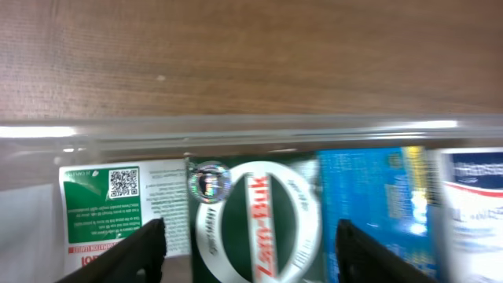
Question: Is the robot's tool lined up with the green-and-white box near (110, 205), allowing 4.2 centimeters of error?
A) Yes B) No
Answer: B

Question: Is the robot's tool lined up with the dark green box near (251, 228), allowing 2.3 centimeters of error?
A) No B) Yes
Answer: B

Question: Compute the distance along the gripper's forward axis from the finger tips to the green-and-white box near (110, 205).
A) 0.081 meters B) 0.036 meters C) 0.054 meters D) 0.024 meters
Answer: D

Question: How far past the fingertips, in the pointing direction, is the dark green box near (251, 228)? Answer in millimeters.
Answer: 13 millimeters.

